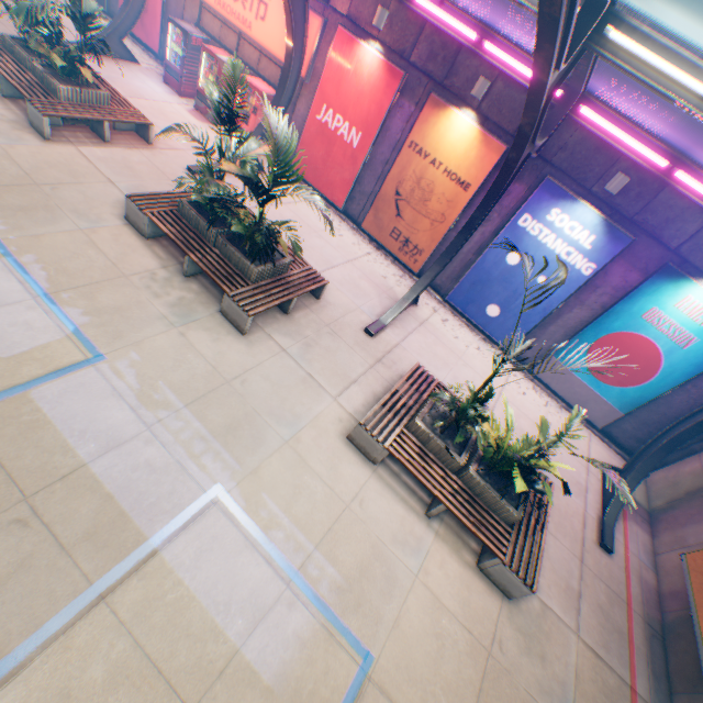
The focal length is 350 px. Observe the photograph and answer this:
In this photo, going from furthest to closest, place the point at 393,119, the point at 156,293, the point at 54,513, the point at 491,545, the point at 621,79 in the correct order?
the point at 393,119 → the point at 621,79 → the point at 156,293 → the point at 491,545 → the point at 54,513

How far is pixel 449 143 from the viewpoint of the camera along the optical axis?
391 inches

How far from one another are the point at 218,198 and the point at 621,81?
358 inches

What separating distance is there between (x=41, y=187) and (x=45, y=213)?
3.02ft

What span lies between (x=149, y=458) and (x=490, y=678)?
589 cm

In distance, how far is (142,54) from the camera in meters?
14.4

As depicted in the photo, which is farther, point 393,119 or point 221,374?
point 393,119

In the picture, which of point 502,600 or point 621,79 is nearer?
point 502,600

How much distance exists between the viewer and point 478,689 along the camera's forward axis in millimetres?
4984

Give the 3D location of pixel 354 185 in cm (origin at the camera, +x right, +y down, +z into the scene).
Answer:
(9, -569, 1202)

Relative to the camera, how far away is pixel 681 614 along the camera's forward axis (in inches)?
279

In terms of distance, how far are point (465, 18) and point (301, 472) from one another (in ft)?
34.0

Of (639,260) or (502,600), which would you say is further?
(639,260)

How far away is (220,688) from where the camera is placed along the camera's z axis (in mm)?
3863

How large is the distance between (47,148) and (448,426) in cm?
1096

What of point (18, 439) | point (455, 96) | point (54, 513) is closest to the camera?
point (54, 513)

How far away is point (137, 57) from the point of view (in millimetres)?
14023

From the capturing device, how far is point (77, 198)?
7.64 metres

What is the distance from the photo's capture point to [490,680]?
512 cm

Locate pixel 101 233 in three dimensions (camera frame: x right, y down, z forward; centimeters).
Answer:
(-519, -245, 730)

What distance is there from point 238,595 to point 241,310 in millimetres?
4682

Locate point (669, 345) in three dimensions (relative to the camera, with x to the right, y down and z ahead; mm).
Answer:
(8178, -155, 9039)

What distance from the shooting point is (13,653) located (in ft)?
11.2
